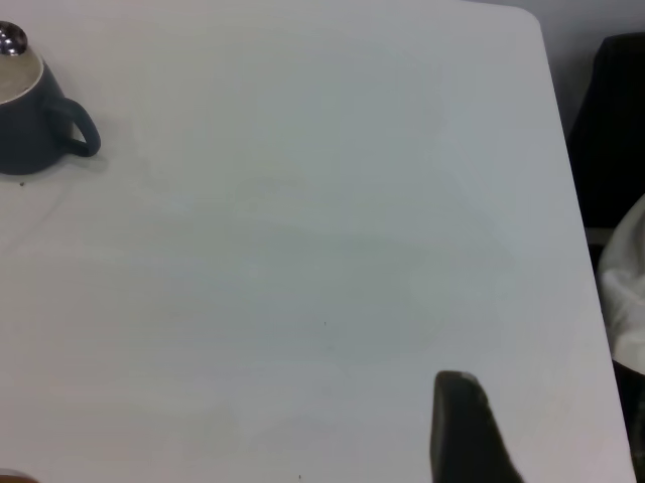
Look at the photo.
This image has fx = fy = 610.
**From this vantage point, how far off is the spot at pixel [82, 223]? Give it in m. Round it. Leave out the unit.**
0.54

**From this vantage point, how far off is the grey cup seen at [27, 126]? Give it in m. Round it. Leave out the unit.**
0.51

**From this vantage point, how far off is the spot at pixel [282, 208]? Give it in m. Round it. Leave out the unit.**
0.57

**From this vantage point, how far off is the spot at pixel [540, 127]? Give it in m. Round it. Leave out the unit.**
0.66

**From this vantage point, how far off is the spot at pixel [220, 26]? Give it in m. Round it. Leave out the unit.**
0.69

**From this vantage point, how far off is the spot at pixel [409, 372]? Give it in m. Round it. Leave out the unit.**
0.50

